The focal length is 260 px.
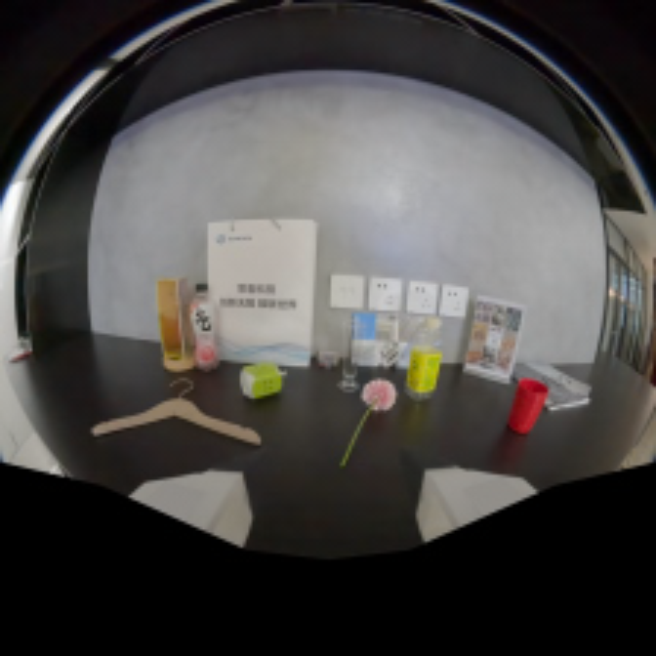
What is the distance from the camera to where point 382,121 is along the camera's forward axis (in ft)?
1.745

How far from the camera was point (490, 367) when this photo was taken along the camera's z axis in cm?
59.7

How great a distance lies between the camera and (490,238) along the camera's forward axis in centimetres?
60.2

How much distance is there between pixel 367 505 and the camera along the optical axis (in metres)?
0.246

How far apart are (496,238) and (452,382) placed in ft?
1.451

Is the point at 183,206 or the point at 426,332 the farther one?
the point at 183,206

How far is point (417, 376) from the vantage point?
1.591ft

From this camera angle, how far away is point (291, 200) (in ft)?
1.994

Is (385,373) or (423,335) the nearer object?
(423,335)

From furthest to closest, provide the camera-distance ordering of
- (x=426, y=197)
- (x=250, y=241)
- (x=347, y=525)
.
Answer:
(x=426, y=197) > (x=250, y=241) > (x=347, y=525)

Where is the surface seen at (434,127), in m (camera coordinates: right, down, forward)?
(0.318, -0.605, 0.523)

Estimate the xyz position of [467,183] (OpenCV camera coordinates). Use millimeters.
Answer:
(400, -424, 565)

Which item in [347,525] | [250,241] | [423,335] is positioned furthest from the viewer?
[250,241]

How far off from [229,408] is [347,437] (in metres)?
0.217

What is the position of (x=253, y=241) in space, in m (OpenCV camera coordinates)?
(-0.168, -0.198, 0.535)

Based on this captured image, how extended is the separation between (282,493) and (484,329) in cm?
61.9

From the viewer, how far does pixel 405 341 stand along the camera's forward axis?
2.220ft

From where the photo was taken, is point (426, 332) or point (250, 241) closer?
point (426, 332)

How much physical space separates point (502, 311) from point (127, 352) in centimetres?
108.4

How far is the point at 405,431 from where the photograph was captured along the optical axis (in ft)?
1.293

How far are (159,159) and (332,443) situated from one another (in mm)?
974

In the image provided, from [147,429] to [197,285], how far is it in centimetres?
33.8

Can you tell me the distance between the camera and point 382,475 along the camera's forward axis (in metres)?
0.296
